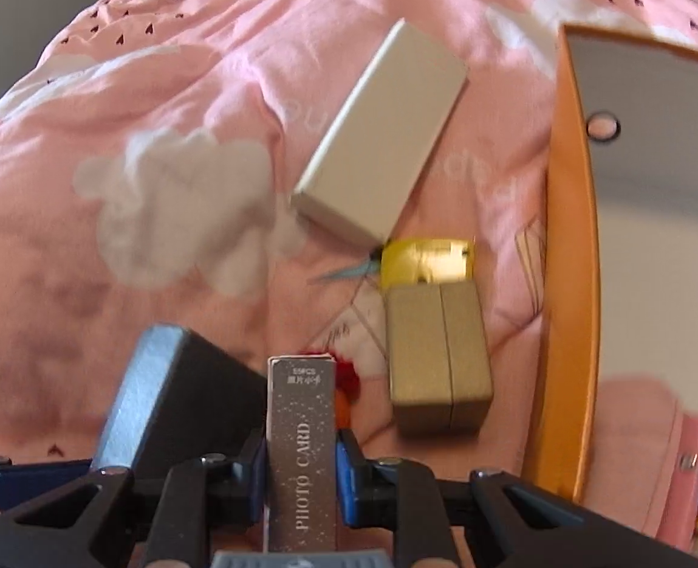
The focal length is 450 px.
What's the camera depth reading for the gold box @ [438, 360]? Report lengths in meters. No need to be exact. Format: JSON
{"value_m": 0.19}

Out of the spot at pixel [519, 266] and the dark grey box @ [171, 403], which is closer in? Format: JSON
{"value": "dark grey box @ [171, 403]"}

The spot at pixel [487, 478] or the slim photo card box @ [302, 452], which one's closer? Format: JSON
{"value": "spot at pixel [487, 478]"}

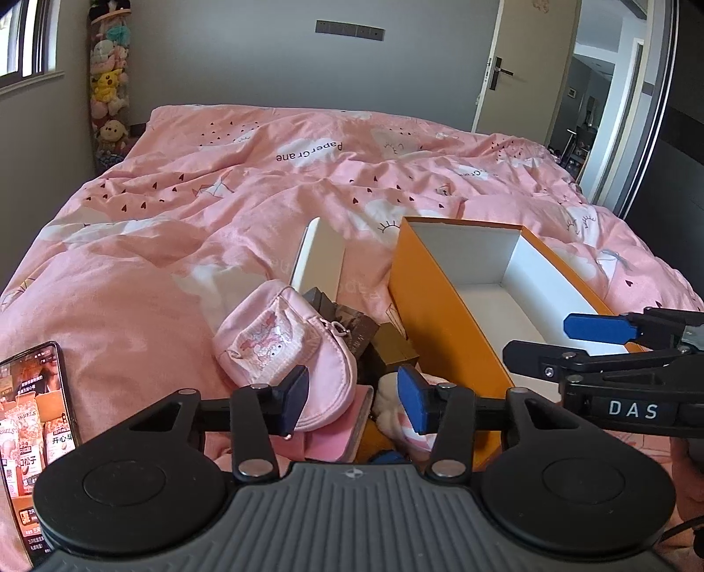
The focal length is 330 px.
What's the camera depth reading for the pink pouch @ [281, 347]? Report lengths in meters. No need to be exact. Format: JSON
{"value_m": 0.25}

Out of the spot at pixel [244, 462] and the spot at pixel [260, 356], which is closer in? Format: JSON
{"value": "spot at pixel [244, 462]"}

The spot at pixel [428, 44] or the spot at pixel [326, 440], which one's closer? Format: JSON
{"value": "spot at pixel [326, 440]"}

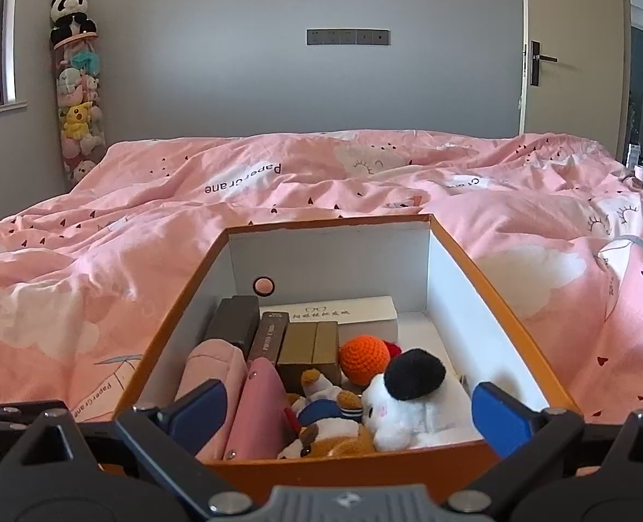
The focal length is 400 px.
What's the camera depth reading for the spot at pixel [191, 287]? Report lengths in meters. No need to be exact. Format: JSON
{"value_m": 0.30}

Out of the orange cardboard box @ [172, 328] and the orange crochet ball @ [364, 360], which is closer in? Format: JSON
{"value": "orange cardboard box"}

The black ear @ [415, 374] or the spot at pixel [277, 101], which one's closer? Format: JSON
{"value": "black ear @ [415, 374]"}

